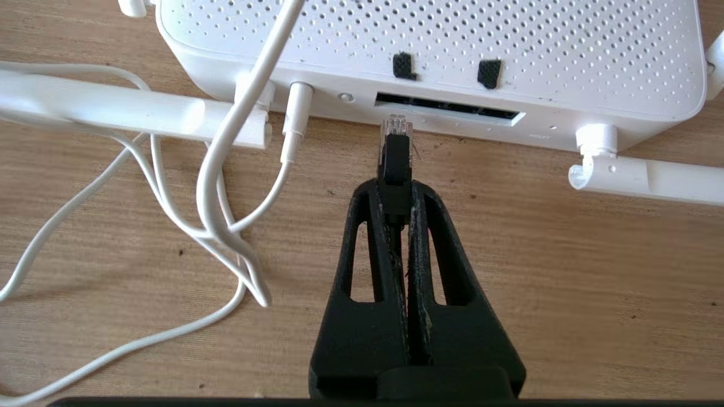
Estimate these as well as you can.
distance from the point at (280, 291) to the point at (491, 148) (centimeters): 11
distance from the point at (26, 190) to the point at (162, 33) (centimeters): 8
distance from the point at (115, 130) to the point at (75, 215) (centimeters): 4
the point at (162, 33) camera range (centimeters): 12
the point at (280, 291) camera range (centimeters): 14
